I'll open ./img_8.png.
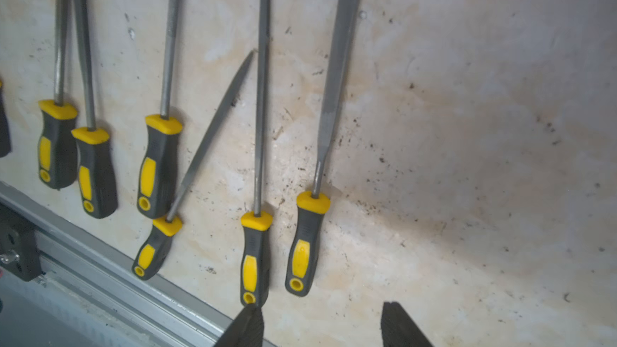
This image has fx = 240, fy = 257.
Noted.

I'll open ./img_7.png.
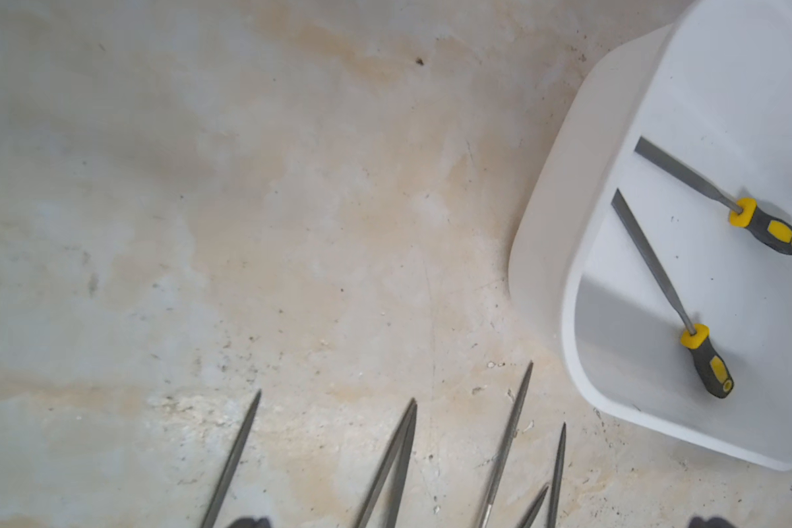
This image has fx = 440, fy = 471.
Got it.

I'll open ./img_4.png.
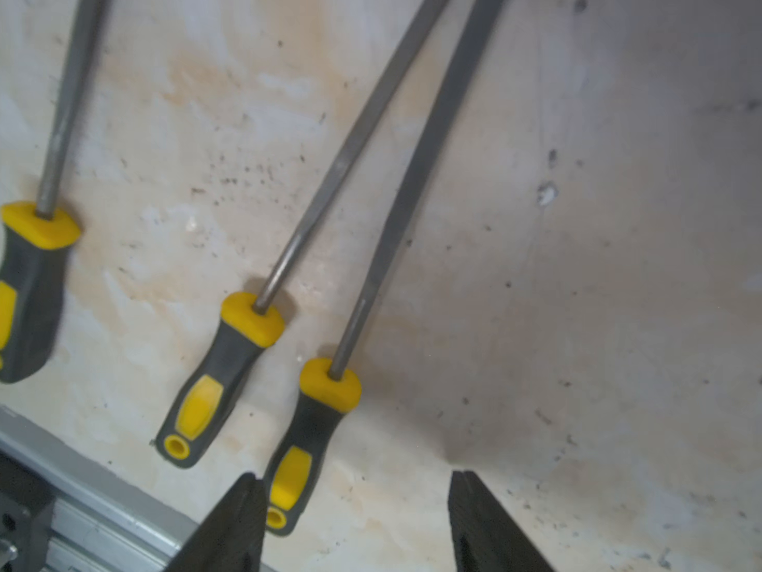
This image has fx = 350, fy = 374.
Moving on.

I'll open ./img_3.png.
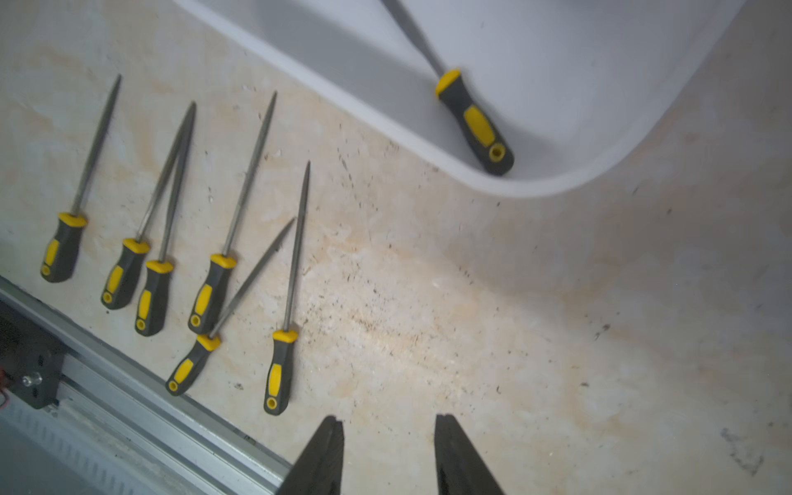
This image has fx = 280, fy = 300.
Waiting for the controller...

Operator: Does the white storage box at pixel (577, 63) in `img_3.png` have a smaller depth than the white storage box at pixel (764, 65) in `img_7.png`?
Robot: yes
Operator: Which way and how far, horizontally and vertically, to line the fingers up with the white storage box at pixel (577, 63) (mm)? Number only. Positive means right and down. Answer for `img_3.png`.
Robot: +97, -108
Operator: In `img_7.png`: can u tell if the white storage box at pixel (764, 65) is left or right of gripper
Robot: right
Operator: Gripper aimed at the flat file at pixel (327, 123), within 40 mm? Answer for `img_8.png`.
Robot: no
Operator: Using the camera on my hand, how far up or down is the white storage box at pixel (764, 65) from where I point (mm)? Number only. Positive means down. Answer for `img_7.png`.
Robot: -76
